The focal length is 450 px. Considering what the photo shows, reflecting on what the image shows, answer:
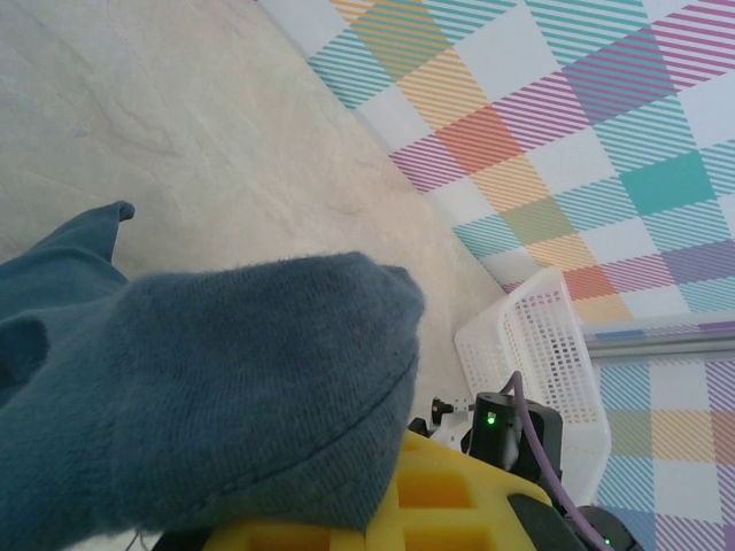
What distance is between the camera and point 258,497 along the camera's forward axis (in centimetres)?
6.1

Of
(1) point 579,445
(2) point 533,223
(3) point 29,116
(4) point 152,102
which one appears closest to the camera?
(3) point 29,116

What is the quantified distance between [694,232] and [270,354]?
0.736 m

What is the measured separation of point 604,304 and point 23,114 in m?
0.865

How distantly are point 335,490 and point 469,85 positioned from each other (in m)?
0.567

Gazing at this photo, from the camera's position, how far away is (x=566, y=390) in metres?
0.822

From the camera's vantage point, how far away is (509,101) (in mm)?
548

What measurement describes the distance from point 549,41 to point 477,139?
15.1cm

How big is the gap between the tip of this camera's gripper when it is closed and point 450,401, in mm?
600

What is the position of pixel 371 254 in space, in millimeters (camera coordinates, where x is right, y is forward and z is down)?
(14, 597, -30)

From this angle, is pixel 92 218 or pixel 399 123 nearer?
pixel 92 218

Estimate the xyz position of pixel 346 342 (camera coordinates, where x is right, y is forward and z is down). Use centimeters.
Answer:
(-0.2, 7.3, 1.1)

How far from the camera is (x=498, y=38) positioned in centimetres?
49.0

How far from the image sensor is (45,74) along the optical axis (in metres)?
0.360

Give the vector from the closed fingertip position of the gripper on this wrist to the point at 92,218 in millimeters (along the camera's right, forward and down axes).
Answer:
(-211, 258, -81)

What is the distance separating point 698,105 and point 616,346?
1.747 ft

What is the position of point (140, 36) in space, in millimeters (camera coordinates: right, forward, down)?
(-209, 423, -228)

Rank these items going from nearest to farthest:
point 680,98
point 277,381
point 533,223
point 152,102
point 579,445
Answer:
point 277,381 → point 152,102 → point 680,98 → point 533,223 → point 579,445

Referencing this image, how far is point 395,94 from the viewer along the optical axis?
586mm

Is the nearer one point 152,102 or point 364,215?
point 152,102

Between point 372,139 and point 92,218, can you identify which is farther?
point 372,139

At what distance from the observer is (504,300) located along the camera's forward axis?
628mm

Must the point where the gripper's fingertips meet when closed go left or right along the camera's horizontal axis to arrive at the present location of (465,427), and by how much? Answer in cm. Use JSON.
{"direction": "right", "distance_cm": 11.2}

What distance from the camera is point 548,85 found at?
0.516 m

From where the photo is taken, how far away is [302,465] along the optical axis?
0.060m

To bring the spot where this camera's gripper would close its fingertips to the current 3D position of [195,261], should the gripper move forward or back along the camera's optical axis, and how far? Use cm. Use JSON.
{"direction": "forward", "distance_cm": 32.9}

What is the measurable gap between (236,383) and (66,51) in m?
0.430
